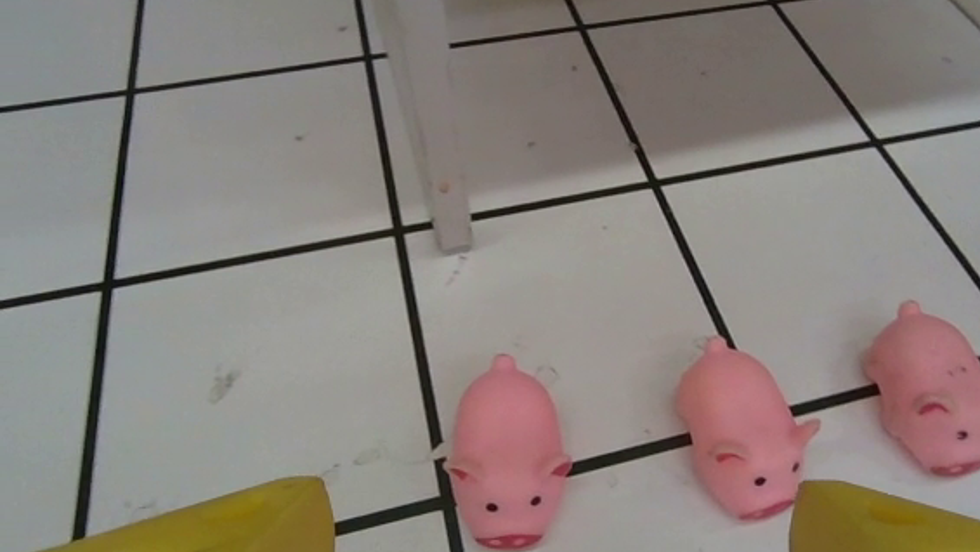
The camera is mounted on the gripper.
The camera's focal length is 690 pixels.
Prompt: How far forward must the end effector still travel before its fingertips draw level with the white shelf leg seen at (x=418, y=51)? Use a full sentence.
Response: The forward distance from the fingertips along the approach axis to the white shelf leg seen at (x=418, y=51) is 11.2 cm.

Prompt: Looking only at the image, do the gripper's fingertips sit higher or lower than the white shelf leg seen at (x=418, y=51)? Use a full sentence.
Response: In the image, the gripper's fingertips appear lower than the white shelf leg seen at (x=418, y=51).

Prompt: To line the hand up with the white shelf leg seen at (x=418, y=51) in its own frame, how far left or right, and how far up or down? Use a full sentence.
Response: To center the white shelf leg seen at (x=418, y=51) on the tool axis, the gripper moves 3.6 cm to the left and 4.3 cm up.

